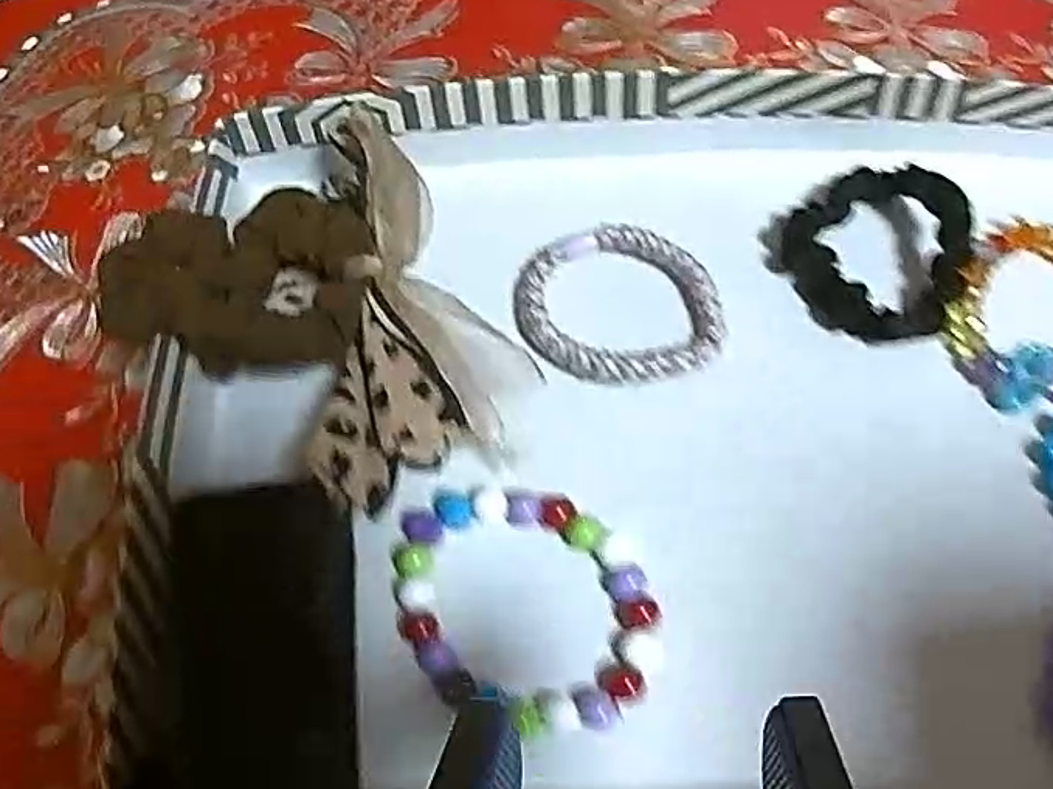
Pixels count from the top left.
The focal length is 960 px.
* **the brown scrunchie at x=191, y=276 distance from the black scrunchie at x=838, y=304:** 18.8 cm
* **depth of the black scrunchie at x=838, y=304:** 28.2 cm
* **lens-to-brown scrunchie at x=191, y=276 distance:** 23.4 cm
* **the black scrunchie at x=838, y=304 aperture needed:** 5.9 cm
